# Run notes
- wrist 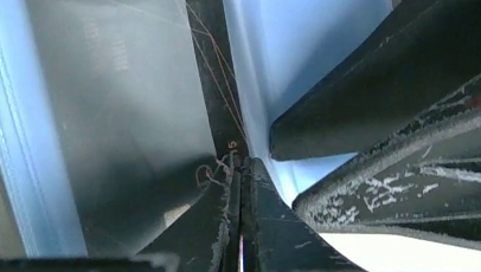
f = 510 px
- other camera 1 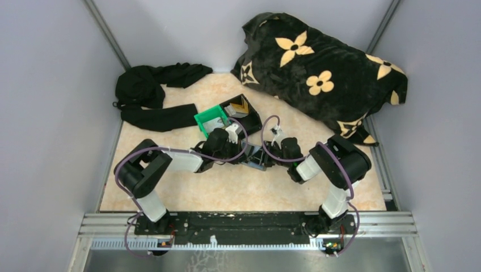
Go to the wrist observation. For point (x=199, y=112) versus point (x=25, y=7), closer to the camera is point (x=25, y=7).
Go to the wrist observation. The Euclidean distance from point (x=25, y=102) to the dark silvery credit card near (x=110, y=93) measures 2.2 cm.
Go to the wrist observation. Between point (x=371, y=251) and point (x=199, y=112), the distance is 8.9 cm.
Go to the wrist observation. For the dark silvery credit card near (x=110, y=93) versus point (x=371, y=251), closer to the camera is the dark silvery credit card near (x=110, y=93).
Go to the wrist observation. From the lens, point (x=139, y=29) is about 14.3 cm away.
